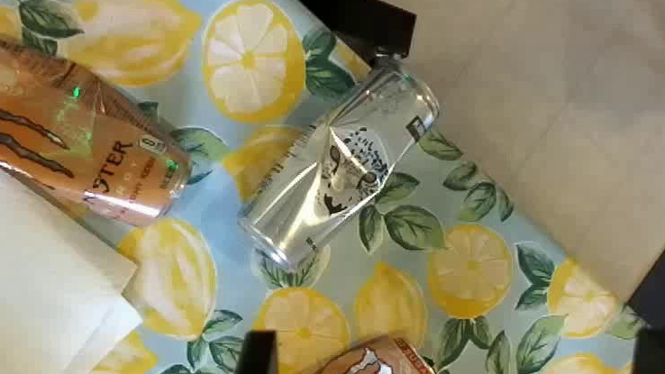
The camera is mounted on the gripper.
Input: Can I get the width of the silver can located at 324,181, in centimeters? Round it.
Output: Looks like 6 cm.
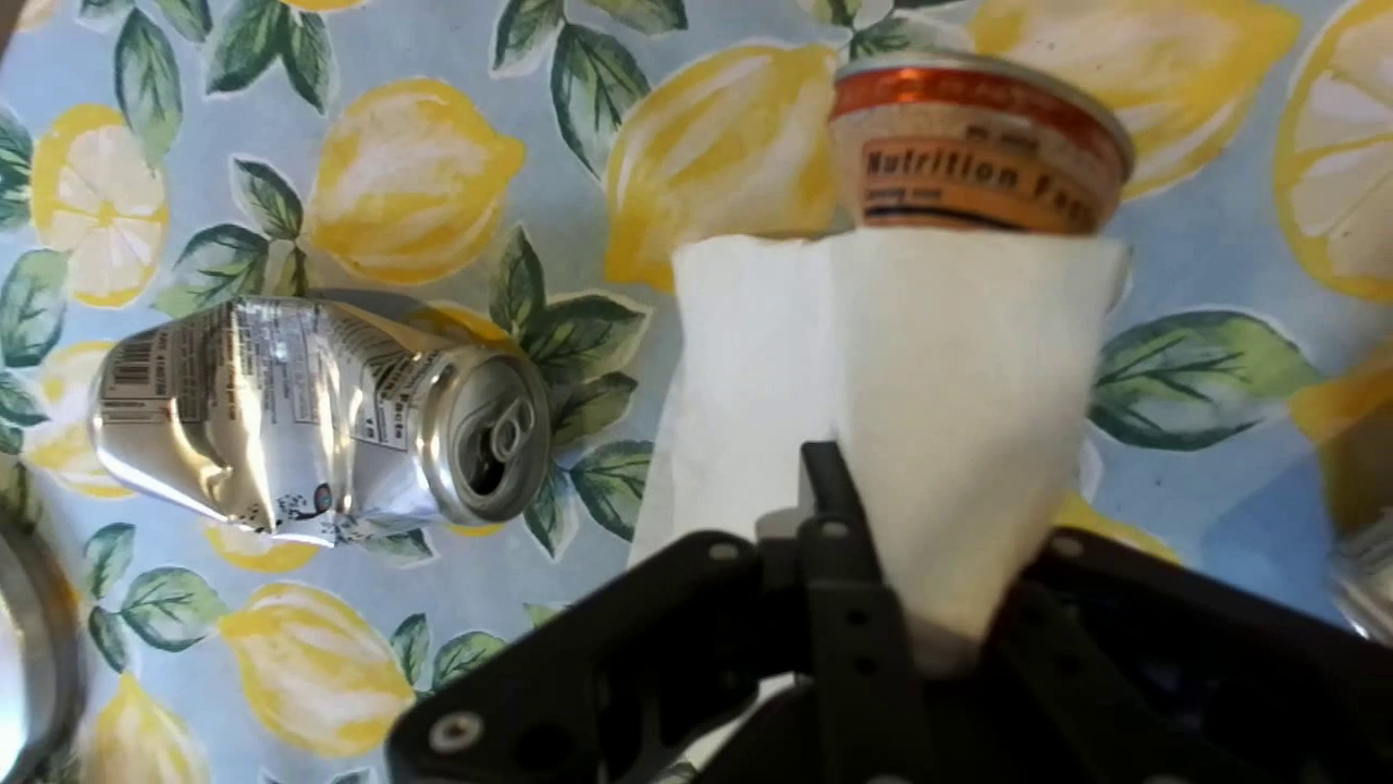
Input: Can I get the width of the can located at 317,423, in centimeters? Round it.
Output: Looks like 8 cm.
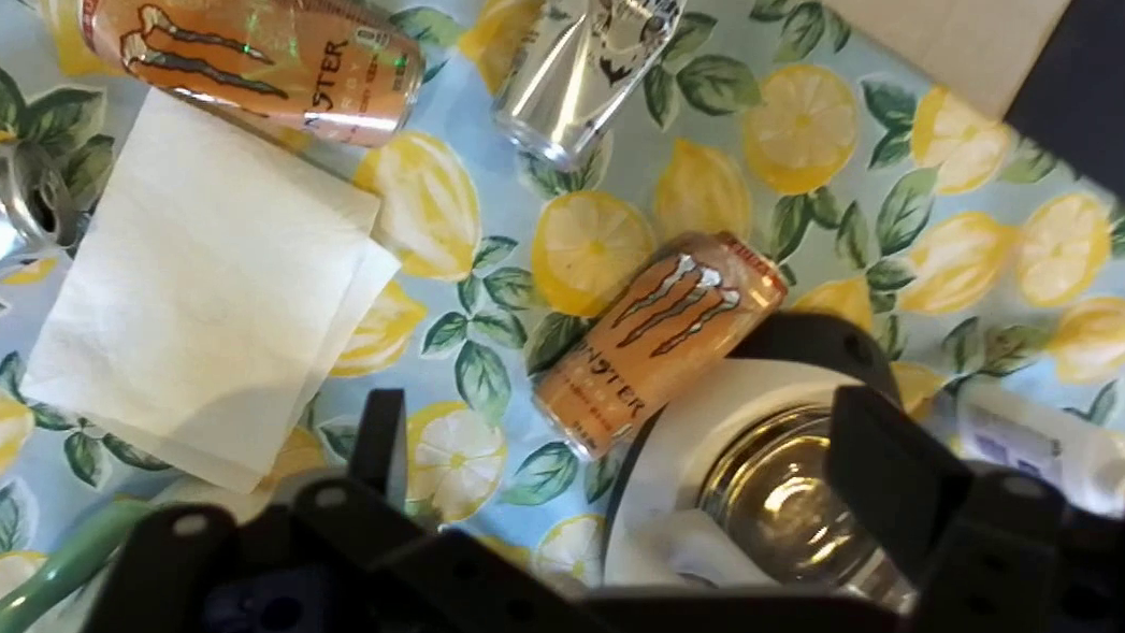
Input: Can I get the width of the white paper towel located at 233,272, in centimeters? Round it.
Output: Looks like 15 cm.
